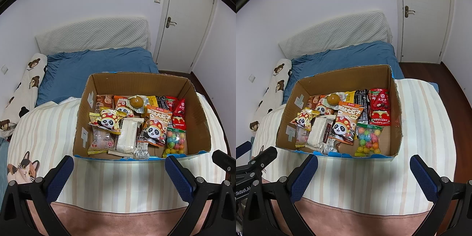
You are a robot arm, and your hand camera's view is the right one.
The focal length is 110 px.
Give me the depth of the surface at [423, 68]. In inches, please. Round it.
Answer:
57 inches.
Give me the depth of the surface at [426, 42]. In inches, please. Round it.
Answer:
47 inches.
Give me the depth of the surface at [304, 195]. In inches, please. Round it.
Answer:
11 inches.
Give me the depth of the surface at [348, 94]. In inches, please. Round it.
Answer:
14 inches.
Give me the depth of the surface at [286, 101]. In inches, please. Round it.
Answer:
41 inches.
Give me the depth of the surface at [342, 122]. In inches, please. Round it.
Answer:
12 inches.
